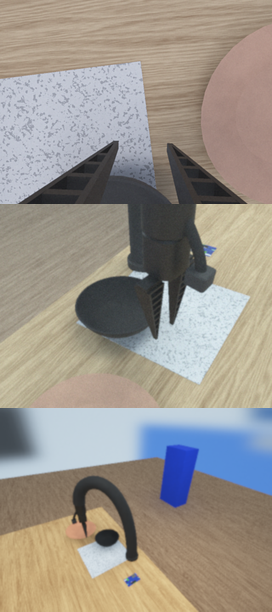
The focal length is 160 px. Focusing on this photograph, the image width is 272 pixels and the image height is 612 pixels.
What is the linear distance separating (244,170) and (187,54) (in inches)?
6.72

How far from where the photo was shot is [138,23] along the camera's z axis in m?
0.208

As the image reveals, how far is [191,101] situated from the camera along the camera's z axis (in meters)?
0.217

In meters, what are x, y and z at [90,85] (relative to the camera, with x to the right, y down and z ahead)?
(-0.060, -0.023, 0.223)

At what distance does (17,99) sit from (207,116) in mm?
254

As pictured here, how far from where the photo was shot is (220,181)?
9.05 inches

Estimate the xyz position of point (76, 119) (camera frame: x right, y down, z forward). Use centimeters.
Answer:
(-8.2, 2.3, 23.2)

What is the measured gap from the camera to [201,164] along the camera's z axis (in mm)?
228

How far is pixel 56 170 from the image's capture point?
245 millimetres

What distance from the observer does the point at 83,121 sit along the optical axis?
232 millimetres

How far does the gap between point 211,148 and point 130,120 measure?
111mm

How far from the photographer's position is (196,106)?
21.7 cm

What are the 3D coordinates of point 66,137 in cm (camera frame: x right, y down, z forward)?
(-9.6, 4.8, 23.7)

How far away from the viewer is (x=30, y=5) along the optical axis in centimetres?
21.7

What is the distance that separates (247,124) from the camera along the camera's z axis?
0.693 ft
